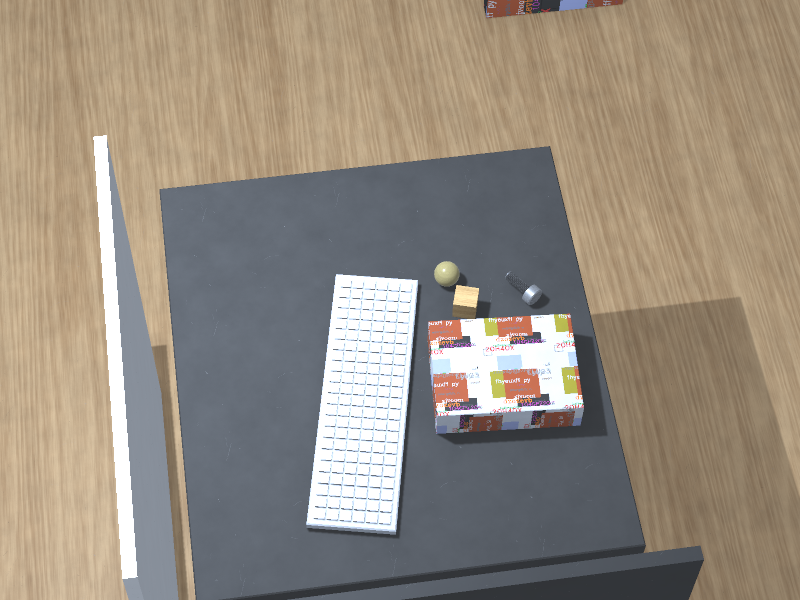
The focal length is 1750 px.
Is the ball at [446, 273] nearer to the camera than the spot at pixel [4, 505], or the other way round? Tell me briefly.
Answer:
Should be the ball at [446, 273].
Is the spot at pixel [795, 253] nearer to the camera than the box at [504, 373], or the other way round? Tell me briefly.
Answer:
Should be the box at [504, 373].
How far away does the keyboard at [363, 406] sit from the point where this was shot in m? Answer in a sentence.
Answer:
The camera is 2.62 m from the keyboard at [363, 406].
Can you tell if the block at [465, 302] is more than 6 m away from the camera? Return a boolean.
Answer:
False
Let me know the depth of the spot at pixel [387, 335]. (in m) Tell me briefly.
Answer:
Around 2.69 m.
